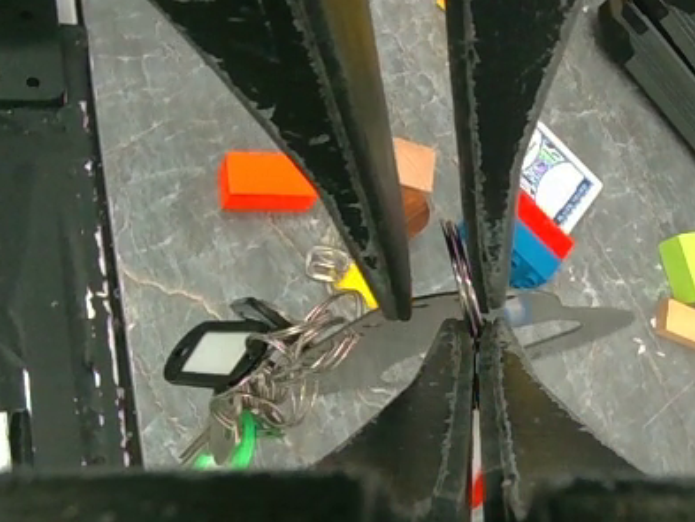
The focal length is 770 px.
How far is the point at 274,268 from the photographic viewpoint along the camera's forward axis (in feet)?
1.47

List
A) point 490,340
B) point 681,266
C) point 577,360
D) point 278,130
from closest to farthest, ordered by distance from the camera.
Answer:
point 278,130, point 490,340, point 577,360, point 681,266

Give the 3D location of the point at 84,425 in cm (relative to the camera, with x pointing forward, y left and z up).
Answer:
(39.2, 12.2, -7.8)

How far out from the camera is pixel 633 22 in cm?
54.7

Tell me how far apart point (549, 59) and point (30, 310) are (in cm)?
35.9

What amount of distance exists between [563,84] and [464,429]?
522mm

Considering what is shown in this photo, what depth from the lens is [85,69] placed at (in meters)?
0.45

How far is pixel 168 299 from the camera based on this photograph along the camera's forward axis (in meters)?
0.42

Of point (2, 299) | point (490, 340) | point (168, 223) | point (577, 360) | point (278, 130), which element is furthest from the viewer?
point (577, 360)

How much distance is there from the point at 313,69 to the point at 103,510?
65 mm

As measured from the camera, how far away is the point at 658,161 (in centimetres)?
57.8

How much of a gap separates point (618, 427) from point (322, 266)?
225mm

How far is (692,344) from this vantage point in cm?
52.5

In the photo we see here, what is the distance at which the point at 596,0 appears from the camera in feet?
2.00

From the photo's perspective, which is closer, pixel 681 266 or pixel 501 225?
pixel 501 225

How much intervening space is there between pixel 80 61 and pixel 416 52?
8.32 inches

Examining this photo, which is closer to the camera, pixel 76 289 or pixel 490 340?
pixel 490 340

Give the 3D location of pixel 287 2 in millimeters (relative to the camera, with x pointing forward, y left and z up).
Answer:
(83, 6, 27)

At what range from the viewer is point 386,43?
52.3 centimetres

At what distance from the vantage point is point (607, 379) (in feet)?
1.63

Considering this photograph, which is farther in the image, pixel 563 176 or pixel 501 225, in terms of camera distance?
pixel 563 176

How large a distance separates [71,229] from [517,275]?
255 millimetres

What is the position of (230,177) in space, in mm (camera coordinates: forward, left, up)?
(432, 60, 45)
